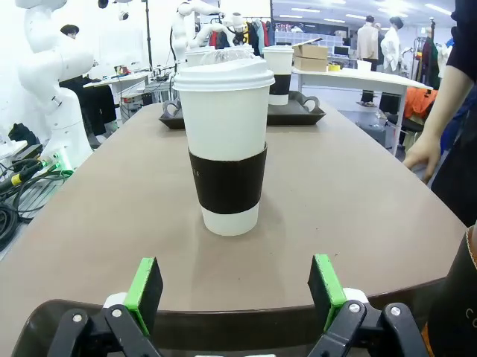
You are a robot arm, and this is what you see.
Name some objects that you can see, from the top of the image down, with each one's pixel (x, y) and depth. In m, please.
- mannequin: [390, 43]; 3.228 m
- cardboard box: [304, 50]; 1.604 m
- mannequin: [367, 50]; 4.191 m
- mannequin: [430, 52]; 3.108 m
- white paper cup: [279, 58]; 0.667 m
- cardboard box: [303, 64]; 1.660 m
- mannequin: [380, 66]; 4.161 m
- white table: [349, 78]; 1.694 m
- white table: [124, 84]; 2.254 m
- orange cloth: [418, 101]; 2.264 m
- white paper cup: [224, 105]; 0.201 m
- dark brown tray: [300, 110]; 0.694 m
- white table: [40, 193]; 0.642 m
- dark brown tray: [294, 331]; 0.166 m

